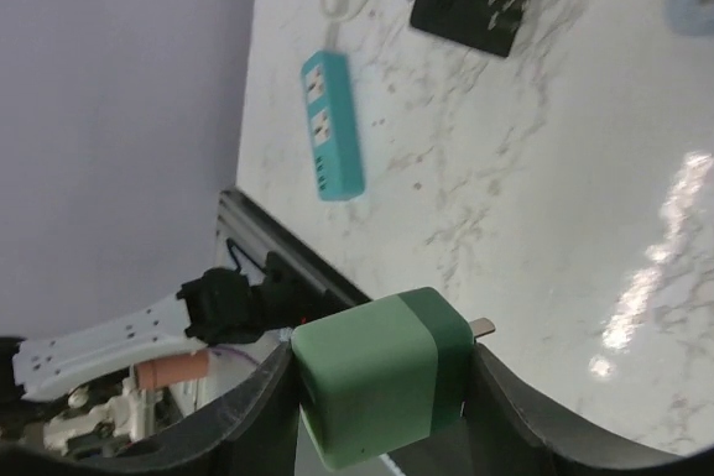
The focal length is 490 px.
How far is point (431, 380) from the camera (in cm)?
13.0
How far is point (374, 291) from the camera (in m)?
0.54
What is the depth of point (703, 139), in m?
0.28
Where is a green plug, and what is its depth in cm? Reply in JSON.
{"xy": [380, 381], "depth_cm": 12.3}
